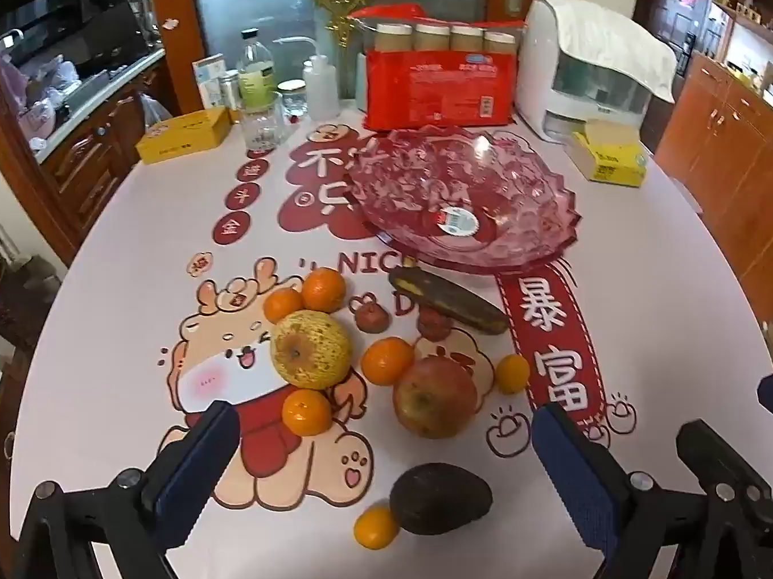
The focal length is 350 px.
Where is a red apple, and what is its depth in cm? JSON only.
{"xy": [435, 396], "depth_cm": 24.9}
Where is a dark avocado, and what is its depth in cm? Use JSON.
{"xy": [435, 496], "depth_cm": 21.0}
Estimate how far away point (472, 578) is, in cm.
21.1
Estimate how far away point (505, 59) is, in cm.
47.3
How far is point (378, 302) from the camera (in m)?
0.359
